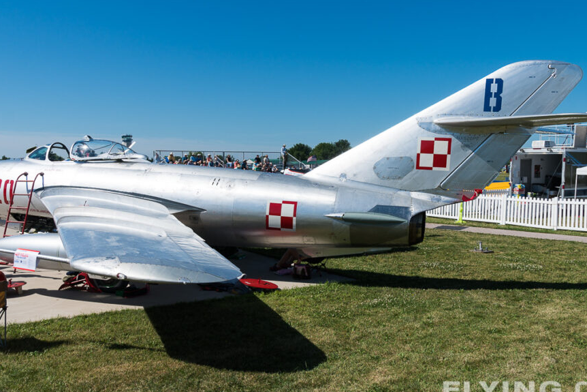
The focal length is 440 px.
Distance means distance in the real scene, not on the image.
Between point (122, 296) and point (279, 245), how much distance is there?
302cm

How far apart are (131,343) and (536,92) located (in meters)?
7.73

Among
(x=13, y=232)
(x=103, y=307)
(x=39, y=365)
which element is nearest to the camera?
(x=39, y=365)

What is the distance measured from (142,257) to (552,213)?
1694 cm

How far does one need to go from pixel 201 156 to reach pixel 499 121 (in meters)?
16.4

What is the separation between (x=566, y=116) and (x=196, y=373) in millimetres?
6384

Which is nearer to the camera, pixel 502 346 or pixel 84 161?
pixel 502 346

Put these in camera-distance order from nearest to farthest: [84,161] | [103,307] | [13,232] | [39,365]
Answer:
[39,365]
[103,307]
[84,161]
[13,232]

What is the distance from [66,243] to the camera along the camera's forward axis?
5749mm

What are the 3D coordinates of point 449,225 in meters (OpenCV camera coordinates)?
(6.42, 1.22, 18.26)

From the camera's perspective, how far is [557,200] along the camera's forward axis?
1725 centimetres

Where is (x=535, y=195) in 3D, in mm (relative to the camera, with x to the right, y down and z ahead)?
(14027, -29, 25805)

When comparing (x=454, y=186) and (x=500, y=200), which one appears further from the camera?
(x=500, y=200)

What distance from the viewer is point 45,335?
5.88 m

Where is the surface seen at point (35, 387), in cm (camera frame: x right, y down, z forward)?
(-272, 202, 449)

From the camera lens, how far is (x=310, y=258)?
34.0ft

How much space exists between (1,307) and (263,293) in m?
4.25

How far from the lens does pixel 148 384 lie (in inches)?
184

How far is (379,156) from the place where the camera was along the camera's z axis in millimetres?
8286

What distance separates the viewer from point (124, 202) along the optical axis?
338 inches

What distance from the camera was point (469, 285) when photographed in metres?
9.02

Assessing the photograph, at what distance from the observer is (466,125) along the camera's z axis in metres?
7.91

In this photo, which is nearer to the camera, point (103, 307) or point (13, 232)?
point (103, 307)
